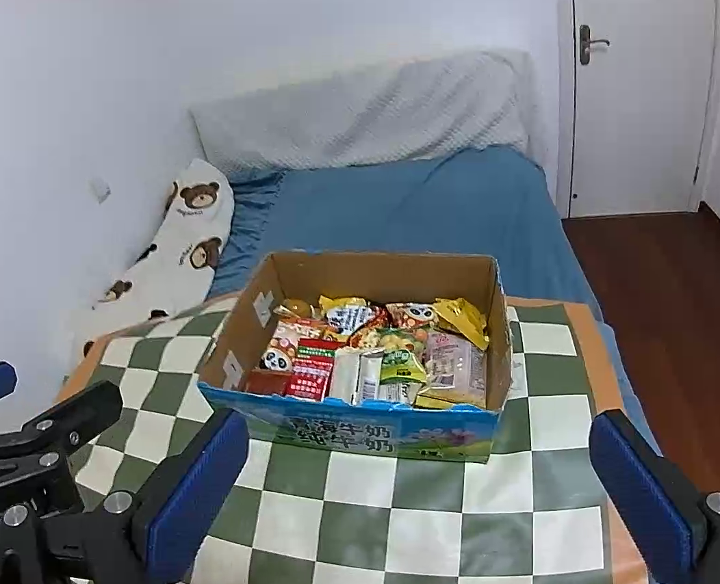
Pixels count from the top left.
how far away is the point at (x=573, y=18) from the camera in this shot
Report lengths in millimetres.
1350 millimetres.

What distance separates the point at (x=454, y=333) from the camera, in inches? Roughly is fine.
21 inches.

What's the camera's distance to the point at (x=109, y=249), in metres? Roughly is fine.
1.36 metres.

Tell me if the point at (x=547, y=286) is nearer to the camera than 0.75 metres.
Nope.

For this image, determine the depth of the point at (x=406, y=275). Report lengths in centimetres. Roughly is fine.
59 centimetres.

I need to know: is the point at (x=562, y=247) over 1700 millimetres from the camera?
Nope.

